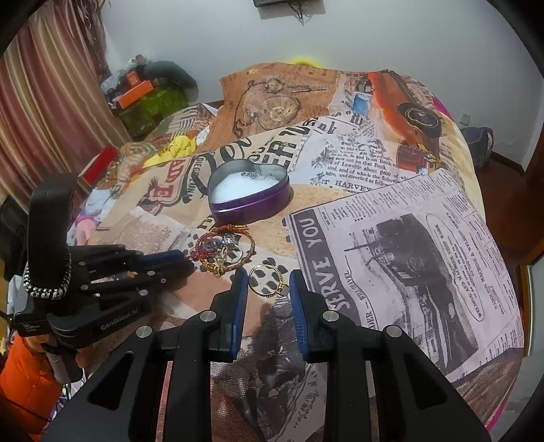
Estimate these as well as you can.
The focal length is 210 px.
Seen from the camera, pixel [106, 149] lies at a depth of 0.934 m.
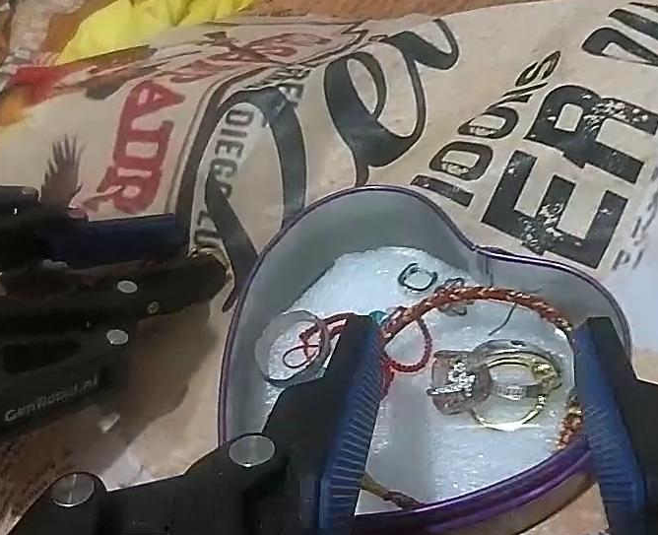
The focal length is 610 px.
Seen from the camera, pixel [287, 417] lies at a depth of 0.097 m.
